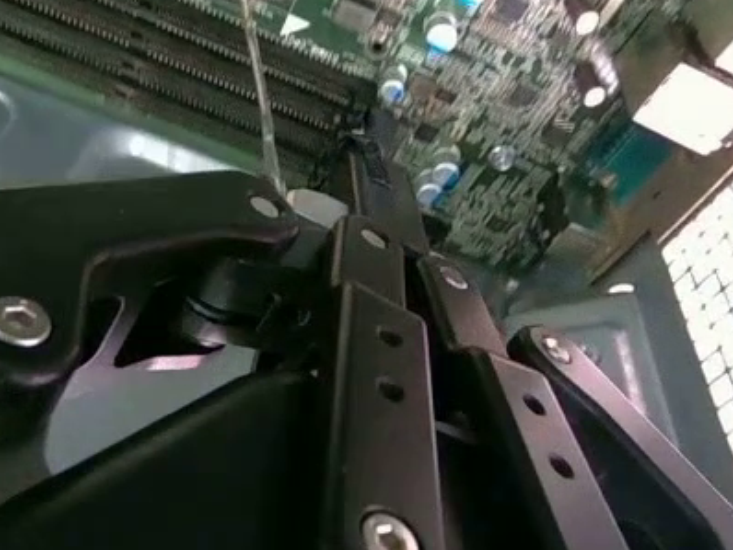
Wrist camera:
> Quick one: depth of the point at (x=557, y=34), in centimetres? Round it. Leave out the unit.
19
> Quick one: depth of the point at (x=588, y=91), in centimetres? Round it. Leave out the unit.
19
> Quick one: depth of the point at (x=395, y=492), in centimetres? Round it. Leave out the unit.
7
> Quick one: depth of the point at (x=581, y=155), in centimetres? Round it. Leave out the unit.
22
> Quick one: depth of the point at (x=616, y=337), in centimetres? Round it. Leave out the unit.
19
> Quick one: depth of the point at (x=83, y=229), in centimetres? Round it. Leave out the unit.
9
